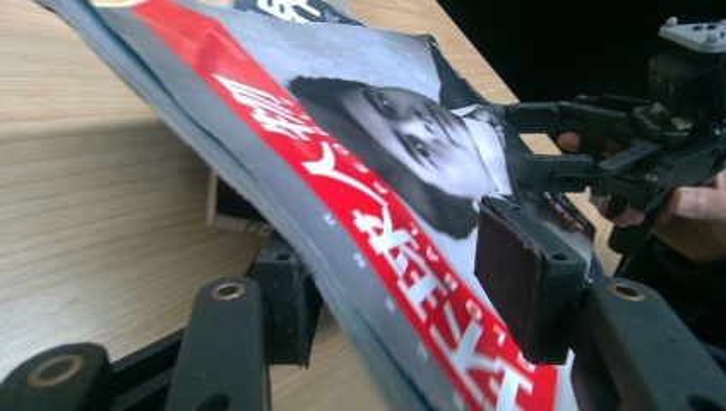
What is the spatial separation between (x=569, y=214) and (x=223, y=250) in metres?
0.215

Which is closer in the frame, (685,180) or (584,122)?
(685,180)

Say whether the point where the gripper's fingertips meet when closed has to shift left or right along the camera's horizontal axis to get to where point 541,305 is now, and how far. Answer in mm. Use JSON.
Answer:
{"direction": "right", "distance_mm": 26}

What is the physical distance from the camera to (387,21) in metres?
0.428

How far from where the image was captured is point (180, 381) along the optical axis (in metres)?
0.049

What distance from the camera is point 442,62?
282 millimetres

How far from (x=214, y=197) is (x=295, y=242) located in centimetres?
5.4

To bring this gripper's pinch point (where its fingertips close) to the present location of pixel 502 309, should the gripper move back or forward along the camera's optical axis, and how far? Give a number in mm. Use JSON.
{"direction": "back", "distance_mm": 25}

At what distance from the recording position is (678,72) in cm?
22.5

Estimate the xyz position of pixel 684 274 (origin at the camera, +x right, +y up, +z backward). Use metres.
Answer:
(0.282, -0.061, -0.325)

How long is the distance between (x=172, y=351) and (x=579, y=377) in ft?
0.243

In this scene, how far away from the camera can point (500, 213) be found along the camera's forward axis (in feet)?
0.296

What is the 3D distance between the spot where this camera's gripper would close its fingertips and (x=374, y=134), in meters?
0.083

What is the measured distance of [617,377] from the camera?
0.178 ft

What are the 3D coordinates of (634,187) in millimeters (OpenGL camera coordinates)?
(152, 10, -206)

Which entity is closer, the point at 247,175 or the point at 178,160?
the point at 247,175

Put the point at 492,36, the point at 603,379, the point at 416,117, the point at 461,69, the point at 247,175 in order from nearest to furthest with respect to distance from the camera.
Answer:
the point at 603,379 → the point at 247,175 → the point at 416,117 → the point at 461,69 → the point at 492,36

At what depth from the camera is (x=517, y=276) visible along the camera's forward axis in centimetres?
8.1

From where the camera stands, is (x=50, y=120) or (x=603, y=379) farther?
(x=50, y=120)

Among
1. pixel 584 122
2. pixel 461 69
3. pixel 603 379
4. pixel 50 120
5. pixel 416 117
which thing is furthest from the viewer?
pixel 461 69

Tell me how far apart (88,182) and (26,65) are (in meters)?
0.066

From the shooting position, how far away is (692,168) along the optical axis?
0.221 meters

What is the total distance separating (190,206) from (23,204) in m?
0.059

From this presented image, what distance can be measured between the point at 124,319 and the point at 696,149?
308 millimetres

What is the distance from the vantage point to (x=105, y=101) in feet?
0.590

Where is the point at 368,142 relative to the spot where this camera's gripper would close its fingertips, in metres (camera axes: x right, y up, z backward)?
(-0.007, 0.037, -0.063)

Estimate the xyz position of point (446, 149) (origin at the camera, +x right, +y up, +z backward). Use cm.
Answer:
(4.7, 3.2, -21.5)
